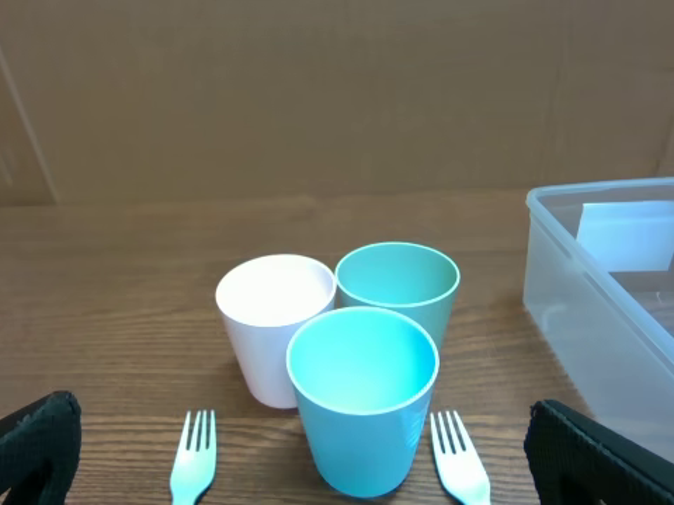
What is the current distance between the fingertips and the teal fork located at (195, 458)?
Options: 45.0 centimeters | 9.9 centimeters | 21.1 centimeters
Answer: 21.1 centimeters
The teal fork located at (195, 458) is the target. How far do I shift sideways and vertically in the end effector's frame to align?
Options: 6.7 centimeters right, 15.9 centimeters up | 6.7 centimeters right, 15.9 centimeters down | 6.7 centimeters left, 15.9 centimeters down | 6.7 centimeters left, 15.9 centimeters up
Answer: 6.7 centimeters left, 15.9 centimeters down
